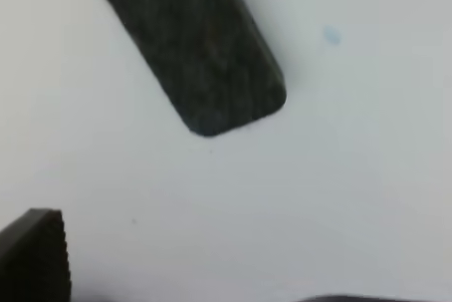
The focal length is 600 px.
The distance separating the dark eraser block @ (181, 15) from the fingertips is 161 millimetres.
